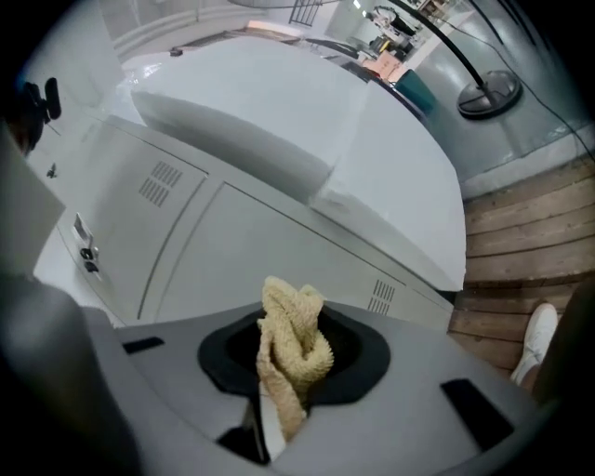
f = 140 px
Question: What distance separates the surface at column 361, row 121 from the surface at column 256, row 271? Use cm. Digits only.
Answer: 31.0

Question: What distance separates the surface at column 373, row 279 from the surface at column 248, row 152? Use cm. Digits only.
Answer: 32.2

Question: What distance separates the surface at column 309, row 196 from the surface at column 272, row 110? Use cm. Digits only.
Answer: 16.0

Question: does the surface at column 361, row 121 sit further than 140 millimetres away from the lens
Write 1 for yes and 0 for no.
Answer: 1

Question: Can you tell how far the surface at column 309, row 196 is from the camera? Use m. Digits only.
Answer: 0.256

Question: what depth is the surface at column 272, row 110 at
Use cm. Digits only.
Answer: 17.7

